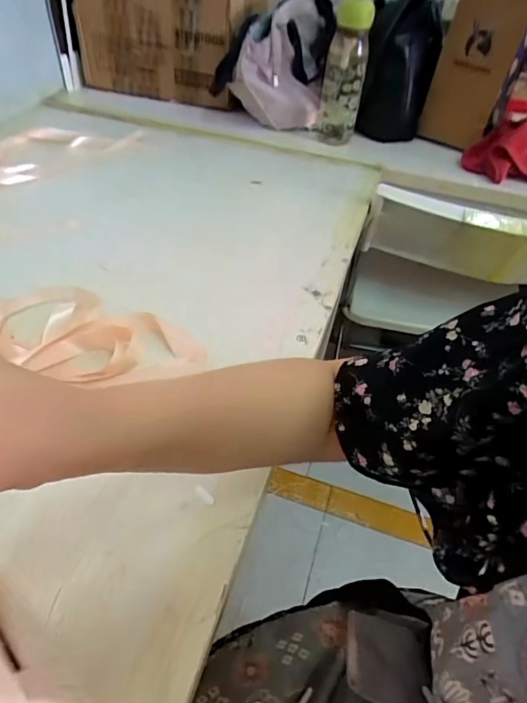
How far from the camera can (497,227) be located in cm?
68.3

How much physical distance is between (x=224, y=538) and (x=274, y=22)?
2.870ft

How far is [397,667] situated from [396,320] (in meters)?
0.801

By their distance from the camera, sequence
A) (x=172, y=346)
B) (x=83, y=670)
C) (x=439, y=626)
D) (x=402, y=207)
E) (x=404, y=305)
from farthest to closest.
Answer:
(x=404, y=305) > (x=402, y=207) > (x=172, y=346) > (x=439, y=626) > (x=83, y=670)

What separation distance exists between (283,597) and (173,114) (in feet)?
3.516

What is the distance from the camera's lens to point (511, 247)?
71.2 cm

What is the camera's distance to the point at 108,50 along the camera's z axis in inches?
39.94

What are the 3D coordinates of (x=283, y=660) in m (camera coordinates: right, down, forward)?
(0.017, 0.269, 0.402)

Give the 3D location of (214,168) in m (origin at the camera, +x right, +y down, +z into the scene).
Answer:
(-0.080, -0.302, 0.755)

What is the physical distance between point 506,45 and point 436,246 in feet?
1.230

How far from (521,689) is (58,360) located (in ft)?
1.391

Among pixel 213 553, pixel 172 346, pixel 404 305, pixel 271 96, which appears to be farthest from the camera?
pixel 404 305

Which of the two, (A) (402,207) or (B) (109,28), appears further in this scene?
(B) (109,28)

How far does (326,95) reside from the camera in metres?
0.872

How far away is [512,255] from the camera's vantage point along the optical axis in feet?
2.394

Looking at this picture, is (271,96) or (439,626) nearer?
(439,626)

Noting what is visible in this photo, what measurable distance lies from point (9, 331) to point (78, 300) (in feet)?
0.252

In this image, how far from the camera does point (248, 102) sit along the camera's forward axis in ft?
3.066

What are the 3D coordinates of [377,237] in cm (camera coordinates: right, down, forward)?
(19.3, -19.4, 78.4)

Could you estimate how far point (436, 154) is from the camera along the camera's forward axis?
34.63 inches

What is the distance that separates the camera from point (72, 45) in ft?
3.372

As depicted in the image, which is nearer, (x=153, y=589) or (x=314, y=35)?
(x=153, y=589)

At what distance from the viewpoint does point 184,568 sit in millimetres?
327
